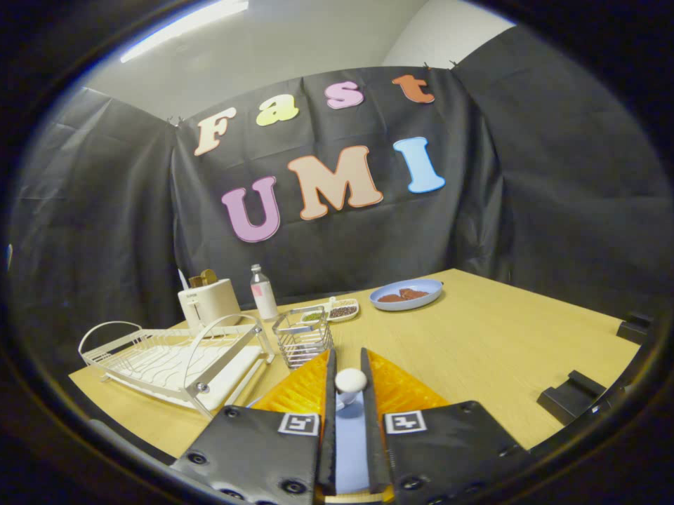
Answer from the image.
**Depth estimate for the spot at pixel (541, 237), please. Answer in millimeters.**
Approx. 666 millimeters.

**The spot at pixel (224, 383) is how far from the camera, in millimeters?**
Approx. 277 millimeters.

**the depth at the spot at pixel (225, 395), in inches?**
Approx. 9.4 inches.

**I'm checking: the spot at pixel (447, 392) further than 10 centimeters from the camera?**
Yes.

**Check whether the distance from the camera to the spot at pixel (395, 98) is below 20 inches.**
No.

